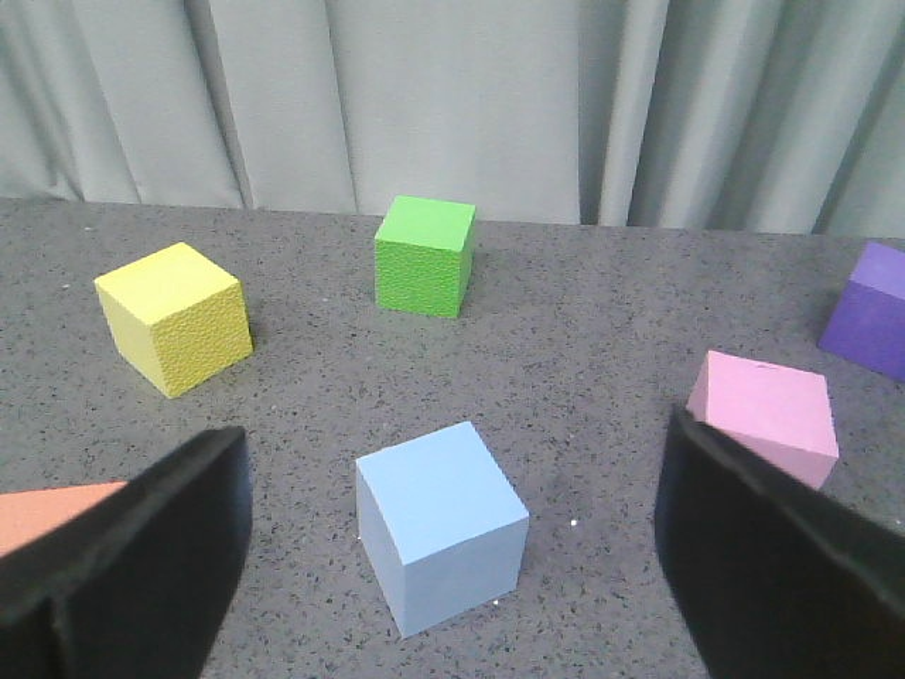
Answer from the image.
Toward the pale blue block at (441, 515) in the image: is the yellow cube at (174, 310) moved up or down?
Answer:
down
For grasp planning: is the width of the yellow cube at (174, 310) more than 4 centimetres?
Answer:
yes
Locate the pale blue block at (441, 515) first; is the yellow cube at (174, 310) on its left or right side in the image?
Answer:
left
